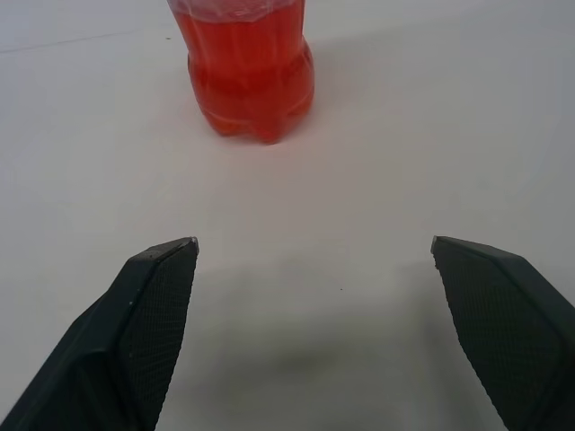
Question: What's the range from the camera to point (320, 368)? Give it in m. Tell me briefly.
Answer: From the lens, point (320, 368) is about 0.112 meters away.

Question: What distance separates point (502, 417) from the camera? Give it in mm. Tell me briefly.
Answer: The distance from the camera to point (502, 417) is 70 millimeters.

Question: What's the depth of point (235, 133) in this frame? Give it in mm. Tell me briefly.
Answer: The z-distance from the camera to point (235, 133) is 178 millimeters.

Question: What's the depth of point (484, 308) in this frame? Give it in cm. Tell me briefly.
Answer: Relative to the camera, point (484, 308) sits at a depth of 7.8 centimeters.

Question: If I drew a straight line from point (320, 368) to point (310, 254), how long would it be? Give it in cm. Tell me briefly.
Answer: The real-world distance between point (320, 368) and point (310, 254) is approximately 4.3 centimeters.

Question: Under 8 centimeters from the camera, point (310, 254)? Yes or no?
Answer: no

